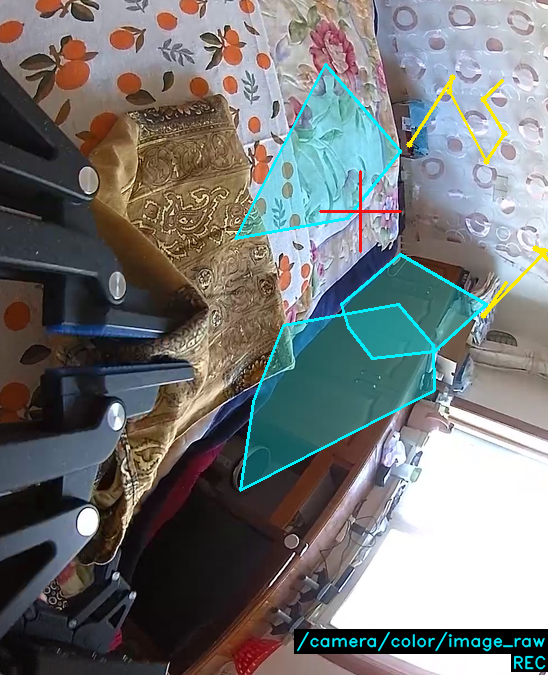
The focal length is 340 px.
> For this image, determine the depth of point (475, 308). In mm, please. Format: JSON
{"value_mm": 1678}
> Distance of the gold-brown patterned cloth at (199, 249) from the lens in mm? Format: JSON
{"value_mm": 272}
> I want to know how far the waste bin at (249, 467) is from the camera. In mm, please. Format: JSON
{"value_mm": 1486}
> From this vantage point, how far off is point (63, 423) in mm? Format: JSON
{"value_mm": 62}
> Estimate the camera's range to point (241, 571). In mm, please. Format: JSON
{"value_mm": 602}
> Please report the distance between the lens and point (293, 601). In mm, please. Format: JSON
{"value_mm": 1072}
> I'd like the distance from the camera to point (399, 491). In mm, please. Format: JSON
{"value_mm": 1448}
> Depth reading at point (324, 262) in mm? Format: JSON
{"value_mm": 976}
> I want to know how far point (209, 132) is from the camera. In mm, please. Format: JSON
{"value_mm": 235}
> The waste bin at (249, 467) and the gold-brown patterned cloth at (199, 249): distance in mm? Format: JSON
{"value_mm": 1389}
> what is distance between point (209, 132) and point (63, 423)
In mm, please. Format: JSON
{"value_mm": 252}
